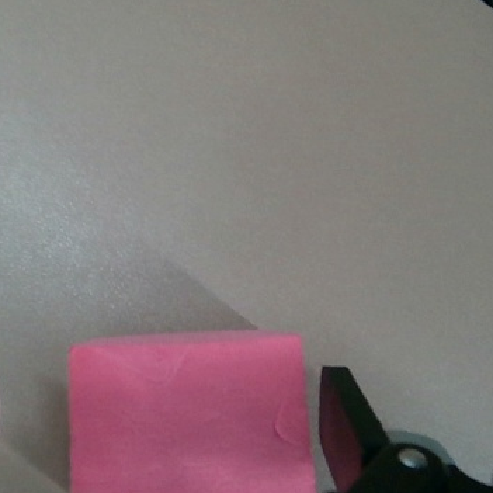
1. Does the photo show a red block?
Yes
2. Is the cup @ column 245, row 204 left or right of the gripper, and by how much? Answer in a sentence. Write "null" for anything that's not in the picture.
null
